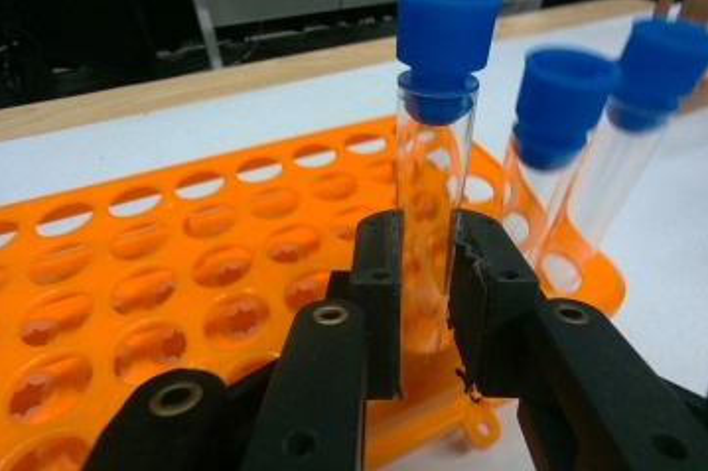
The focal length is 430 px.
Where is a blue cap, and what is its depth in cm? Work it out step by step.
Pixel: (568, 81)
Endpoints: (547, 169), (577, 50)
Span in the image = sqrt((577 - 547)^2 + (169 - 50)^2) = 123 px
True span ≈ 2.2 cm
Depth = focal length * true span / span in the image = 430 * 2.2 / 123 = 7.7 cm
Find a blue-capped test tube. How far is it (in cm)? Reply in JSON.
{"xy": [444, 28], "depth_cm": 5.5}
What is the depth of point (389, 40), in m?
0.44
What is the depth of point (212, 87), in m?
0.36
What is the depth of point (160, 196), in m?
0.16
